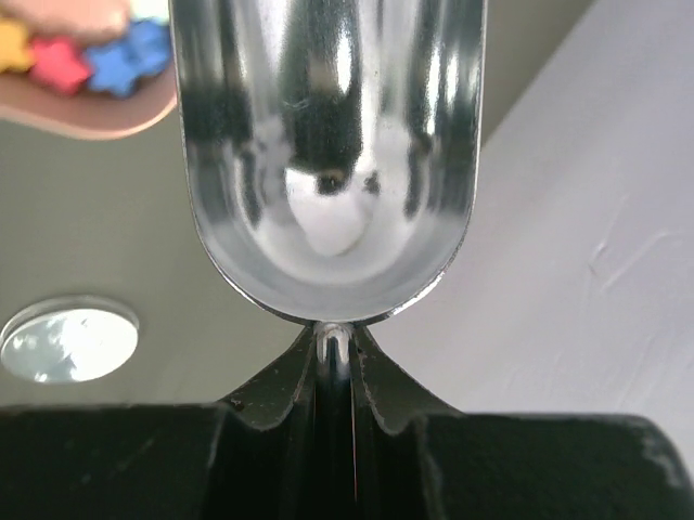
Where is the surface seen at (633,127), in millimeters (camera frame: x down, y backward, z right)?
(-105, -323, 220)

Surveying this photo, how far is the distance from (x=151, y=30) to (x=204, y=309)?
0.23 meters

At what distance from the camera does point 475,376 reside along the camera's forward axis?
40.8cm

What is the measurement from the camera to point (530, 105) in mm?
354

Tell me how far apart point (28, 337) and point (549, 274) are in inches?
15.73

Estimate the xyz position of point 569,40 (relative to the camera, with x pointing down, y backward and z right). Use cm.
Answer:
(-17.1, -32.1, 17.0)

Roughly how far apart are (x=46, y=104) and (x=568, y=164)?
0.36 m

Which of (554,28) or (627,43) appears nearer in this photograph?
(554,28)

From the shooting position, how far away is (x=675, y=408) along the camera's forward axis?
0.949 feet

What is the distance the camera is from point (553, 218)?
36.3 cm

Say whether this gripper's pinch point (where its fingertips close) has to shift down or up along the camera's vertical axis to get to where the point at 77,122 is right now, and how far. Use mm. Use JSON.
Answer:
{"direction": "up", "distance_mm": 81}

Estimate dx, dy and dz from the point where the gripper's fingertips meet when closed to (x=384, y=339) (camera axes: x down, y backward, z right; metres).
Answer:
(0.069, -0.352, 0.048)

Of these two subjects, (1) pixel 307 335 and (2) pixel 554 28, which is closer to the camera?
(1) pixel 307 335

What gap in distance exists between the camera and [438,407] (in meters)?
0.07

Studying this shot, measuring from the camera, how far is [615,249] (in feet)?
1.07

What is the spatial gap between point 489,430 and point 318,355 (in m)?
0.07

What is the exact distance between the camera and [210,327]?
37.9 centimetres

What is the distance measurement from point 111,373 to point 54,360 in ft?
0.20

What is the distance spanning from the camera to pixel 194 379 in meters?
0.43

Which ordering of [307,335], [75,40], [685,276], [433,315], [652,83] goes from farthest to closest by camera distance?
[433,315] > [652,83] > [685,276] > [75,40] > [307,335]

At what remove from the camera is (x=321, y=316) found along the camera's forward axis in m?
0.11

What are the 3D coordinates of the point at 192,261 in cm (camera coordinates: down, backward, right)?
(-0.2, -31.4, -11.4)

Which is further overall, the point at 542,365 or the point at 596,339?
the point at 542,365

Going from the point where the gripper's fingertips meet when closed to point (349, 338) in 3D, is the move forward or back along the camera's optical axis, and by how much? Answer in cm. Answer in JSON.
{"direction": "back", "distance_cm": 3.6}

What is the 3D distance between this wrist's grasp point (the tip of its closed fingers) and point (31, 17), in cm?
17.4

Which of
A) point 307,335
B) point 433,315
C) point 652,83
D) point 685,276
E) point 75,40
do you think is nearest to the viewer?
point 307,335

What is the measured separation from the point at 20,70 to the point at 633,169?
385 mm
